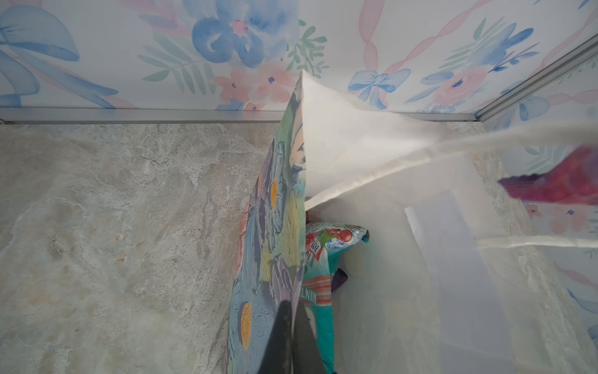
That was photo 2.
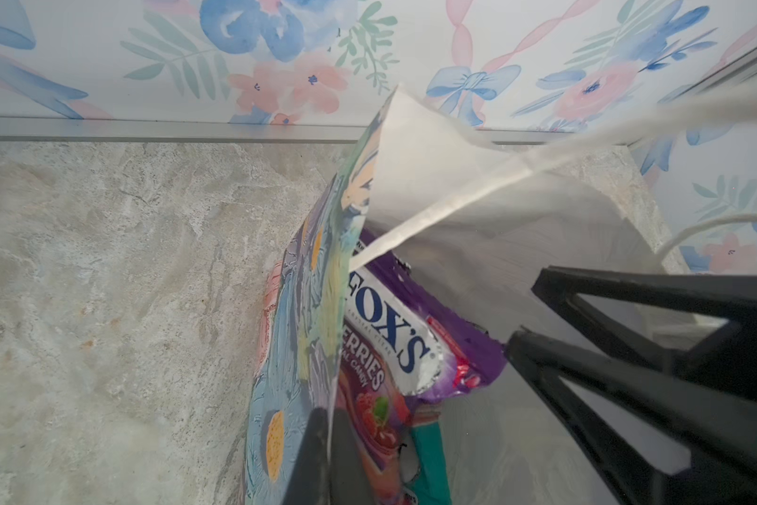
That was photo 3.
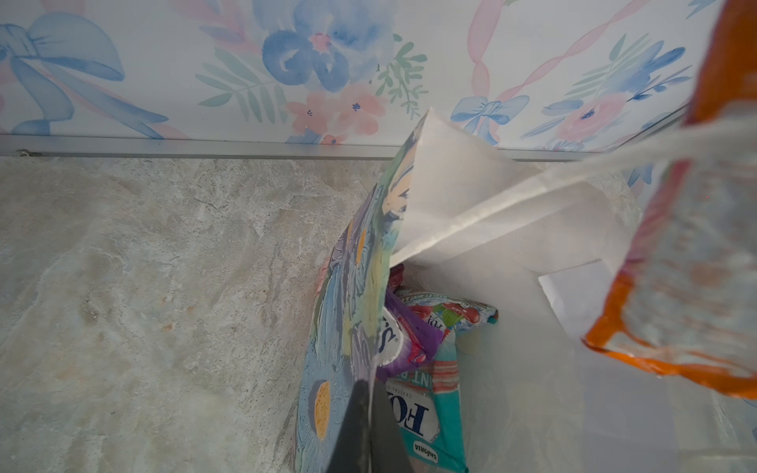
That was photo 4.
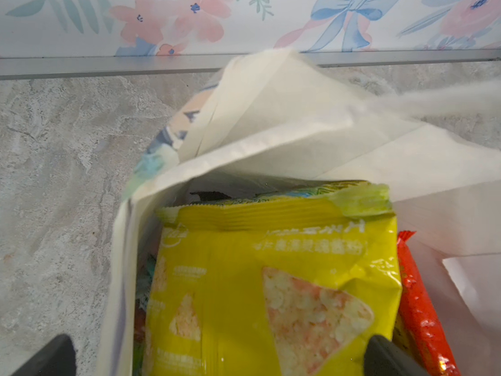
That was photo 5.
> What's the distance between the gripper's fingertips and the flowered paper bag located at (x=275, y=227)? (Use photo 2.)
about 1.5 inches
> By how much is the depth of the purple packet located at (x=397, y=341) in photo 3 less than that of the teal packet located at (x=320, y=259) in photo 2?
1.5 inches
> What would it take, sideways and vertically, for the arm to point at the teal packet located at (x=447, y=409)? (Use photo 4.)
right: 2.4 inches, down: 4.5 inches
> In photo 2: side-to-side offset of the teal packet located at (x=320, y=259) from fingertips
right: 1.0 inches
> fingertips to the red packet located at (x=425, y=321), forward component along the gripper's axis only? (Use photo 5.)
about 1.7 inches
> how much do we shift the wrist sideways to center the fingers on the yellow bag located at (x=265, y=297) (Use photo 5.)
right: 0.7 inches
